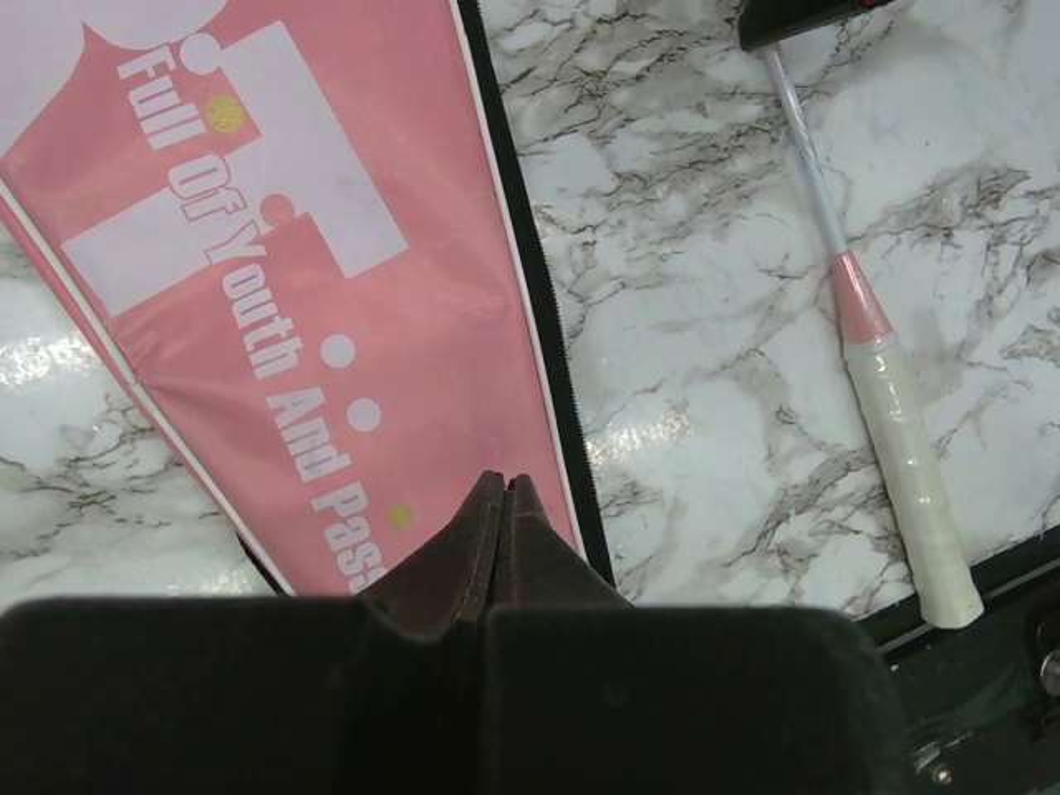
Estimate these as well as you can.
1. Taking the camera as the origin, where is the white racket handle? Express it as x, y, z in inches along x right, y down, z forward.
(6.6, -0.8, 12.3)
